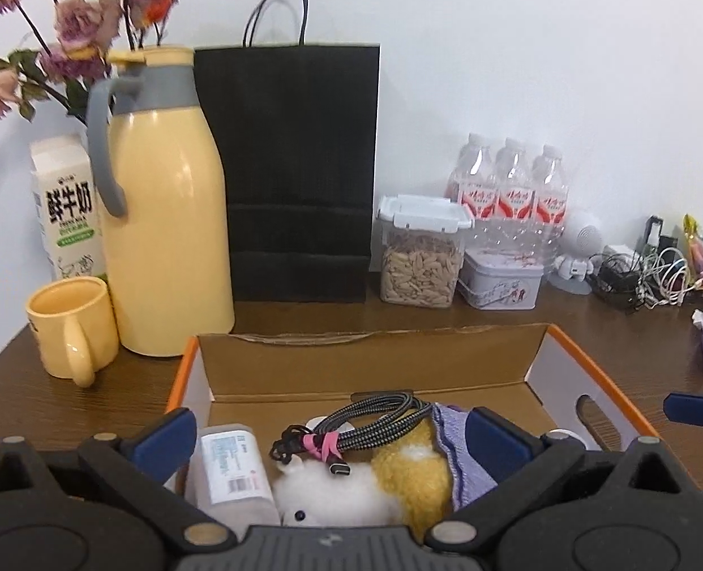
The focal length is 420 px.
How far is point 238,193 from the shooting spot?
0.501 meters

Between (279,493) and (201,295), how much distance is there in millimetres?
245

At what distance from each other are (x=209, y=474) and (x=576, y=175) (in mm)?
685

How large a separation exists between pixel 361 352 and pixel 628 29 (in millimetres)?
714

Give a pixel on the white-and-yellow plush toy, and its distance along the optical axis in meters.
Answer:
(380, 481), 0.225 meters

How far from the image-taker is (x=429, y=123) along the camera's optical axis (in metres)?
0.583

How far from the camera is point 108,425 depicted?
0.309m

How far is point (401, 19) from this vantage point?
516 mm

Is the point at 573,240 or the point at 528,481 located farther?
the point at 573,240

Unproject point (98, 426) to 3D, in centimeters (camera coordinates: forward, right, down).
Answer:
(30.6, -22.0, 12.1)

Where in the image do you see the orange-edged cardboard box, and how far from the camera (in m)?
(590, 376), 0.310 m

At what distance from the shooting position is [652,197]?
647mm

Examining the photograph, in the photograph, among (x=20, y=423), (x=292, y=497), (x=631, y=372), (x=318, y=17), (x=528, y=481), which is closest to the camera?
(x=528, y=481)

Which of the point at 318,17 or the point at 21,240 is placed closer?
the point at 318,17

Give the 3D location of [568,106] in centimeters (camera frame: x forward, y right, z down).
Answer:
(57.7, 35.2, -29.2)

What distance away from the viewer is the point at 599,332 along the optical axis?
1.693 ft

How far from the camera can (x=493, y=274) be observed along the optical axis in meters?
0.540

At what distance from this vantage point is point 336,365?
0.356 metres

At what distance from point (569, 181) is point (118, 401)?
0.709 metres
